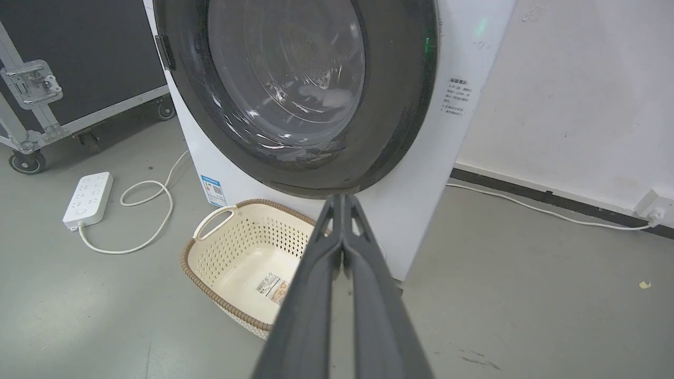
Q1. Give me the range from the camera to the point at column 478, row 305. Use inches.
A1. around 23.9in

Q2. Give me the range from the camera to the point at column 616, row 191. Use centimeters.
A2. around 78.6cm

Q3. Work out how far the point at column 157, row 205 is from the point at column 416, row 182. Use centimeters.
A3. around 80.7cm

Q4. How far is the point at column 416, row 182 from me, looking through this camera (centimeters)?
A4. around 43.7cm

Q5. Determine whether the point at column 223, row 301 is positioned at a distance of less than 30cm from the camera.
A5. nope

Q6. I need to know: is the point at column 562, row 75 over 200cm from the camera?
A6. nope

